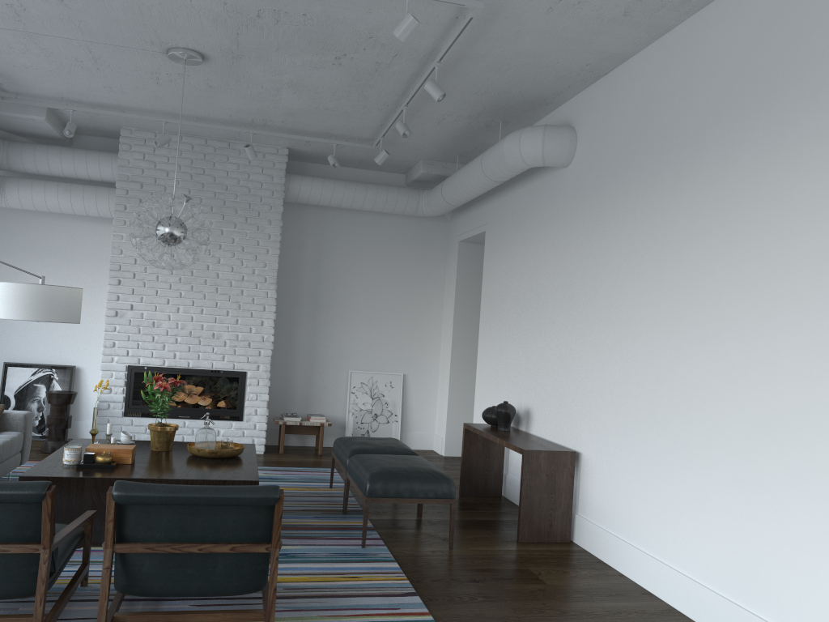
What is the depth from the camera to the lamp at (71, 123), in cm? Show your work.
Opposite edges: (73, 112), (63, 135)
Physical size across the line of sight ~ 21.9 cm
Size in pixels = sqrt((73 - 63)**2 + (135 - 112)**2) = 25 px
Focal length ~ 720 px
Distance from the camera = focal length * physical size / size in pixels = 720 * 21.9 / 25 = 630.7 cm
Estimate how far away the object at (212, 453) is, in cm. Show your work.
Opposite edges: (187, 450), (243, 450)
Physical size across the line of sight ~ 38.8 cm
Size in pixels = 243 - 187 = 56 px
Distance from the camera = focal length * physical size / size in pixels = 720 * 38.8 / 56 = 498.9 cm
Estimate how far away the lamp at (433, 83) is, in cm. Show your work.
Opposite edges: (435, 65), (445, 97)
Physical size across the line of sight ~ 22.0 cm
Size in pixels = sqrt((445 - 435)**2 + (97 - 65)**2) = 34 px
Distance from the camera = focal length * physical size / size in pixels = 720 * 22.0 / 34 = 465.9 cm
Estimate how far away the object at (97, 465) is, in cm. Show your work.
Opposite edges: (77, 465), (117, 465)
Physical size across the line of sight ~ 24.6 cm
Size in pixels = 117 - 77 = 40 px
Distance from the camera = focal length * physical size / size in pixels = 720 * 24.6 / 40 = 442.8 cm
